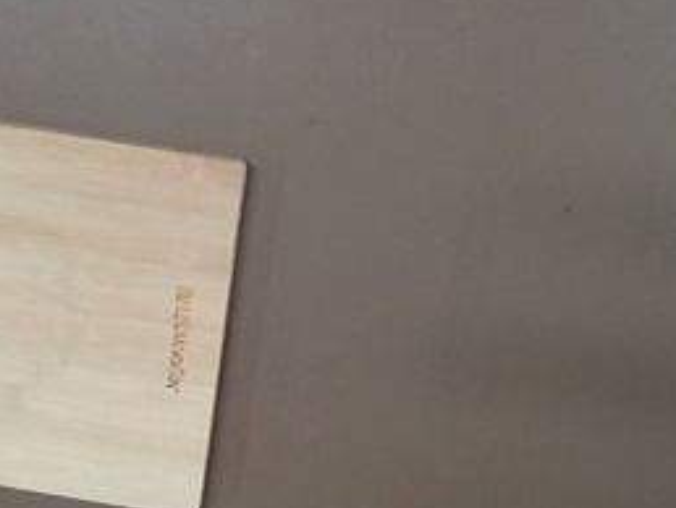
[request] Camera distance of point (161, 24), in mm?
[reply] ~618 mm.
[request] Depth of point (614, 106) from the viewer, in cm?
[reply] ~62 cm.
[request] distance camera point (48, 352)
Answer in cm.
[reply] ~65 cm.
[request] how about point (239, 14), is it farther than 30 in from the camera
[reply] No.
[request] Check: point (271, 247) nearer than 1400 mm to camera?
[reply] Yes.
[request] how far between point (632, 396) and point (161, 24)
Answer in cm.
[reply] ~38 cm.
